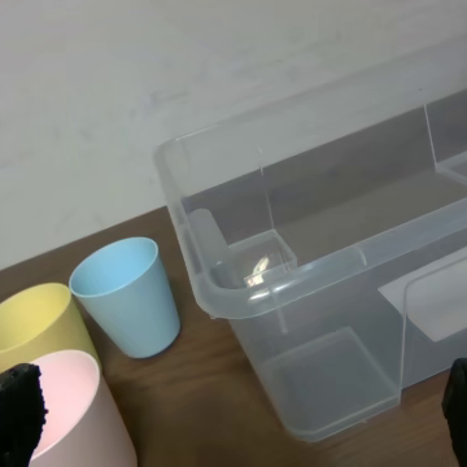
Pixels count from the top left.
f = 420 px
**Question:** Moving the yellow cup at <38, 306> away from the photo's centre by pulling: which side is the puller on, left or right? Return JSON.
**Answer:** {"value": "left"}

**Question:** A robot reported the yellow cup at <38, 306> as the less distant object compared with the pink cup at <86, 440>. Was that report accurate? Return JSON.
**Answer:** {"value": "no"}

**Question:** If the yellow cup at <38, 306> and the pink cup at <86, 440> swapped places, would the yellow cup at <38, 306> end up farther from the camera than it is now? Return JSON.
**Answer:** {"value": "no"}

